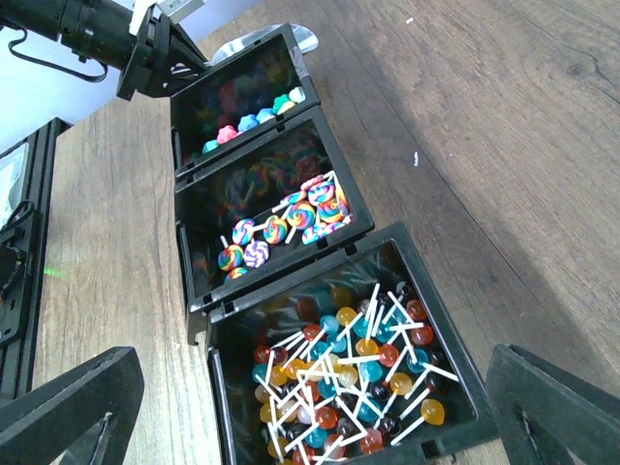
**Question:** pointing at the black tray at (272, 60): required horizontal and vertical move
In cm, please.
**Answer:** To aim the arm at the black tray at (272, 60), jog it 4.1 centimeters to the left and 6.8 centimeters up.

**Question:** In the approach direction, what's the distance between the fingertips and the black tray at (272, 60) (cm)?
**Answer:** For the fingertips to be even with the black tray at (272, 60), the arm must advance 33.4 centimeters.

